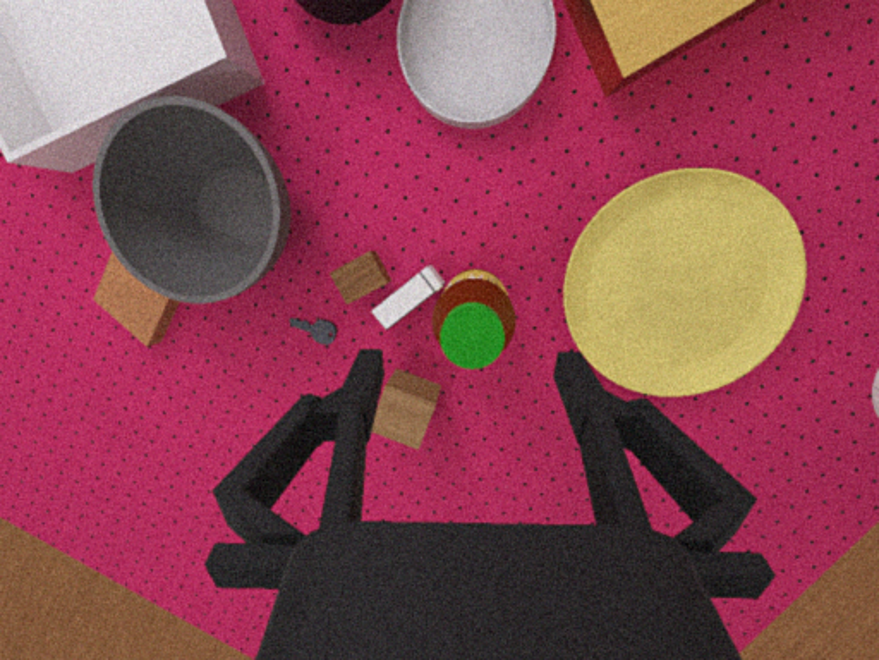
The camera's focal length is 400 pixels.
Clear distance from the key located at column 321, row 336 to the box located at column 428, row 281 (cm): 4.0 centimetres
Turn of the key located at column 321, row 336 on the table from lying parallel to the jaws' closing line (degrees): 19 degrees
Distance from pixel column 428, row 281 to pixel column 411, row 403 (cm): 8.8 centimetres
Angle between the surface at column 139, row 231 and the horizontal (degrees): 72 degrees
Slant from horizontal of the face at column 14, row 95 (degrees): 90 degrees
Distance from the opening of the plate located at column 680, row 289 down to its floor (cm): 0.9 centimetres
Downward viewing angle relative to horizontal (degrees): 76 degrees
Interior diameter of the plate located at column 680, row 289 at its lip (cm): 15.5 centimetres
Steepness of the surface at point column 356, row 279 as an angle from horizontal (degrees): 0 degrees
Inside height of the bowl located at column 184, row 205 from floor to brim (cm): 5.7 centimetres
